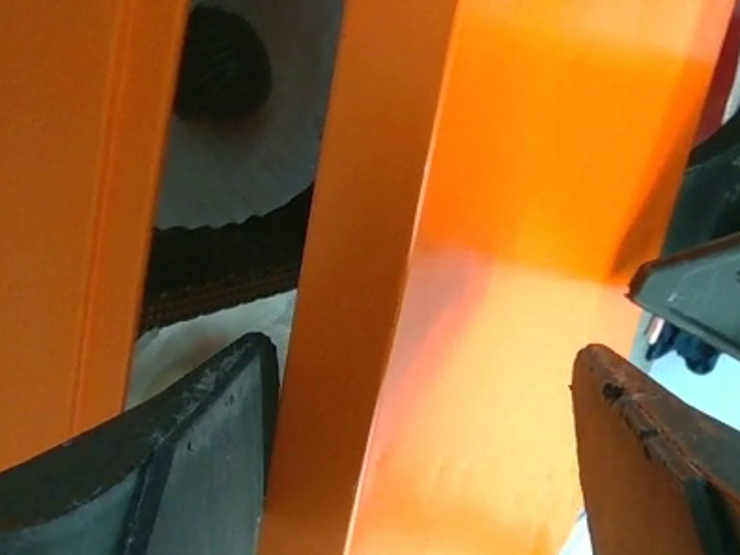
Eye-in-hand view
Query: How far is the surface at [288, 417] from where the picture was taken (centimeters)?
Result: 13.0
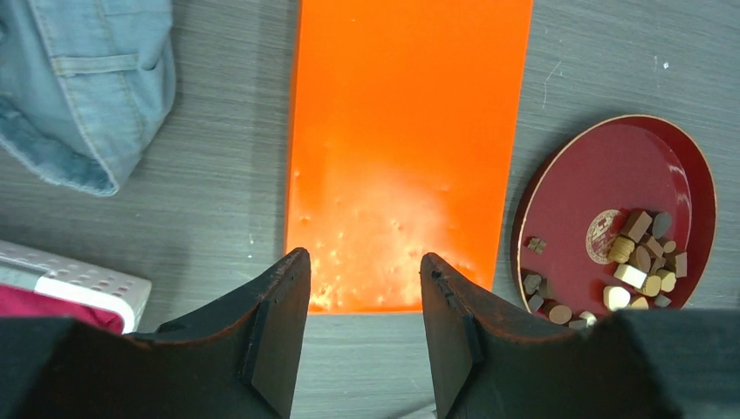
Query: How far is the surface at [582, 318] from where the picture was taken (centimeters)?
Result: 47.8
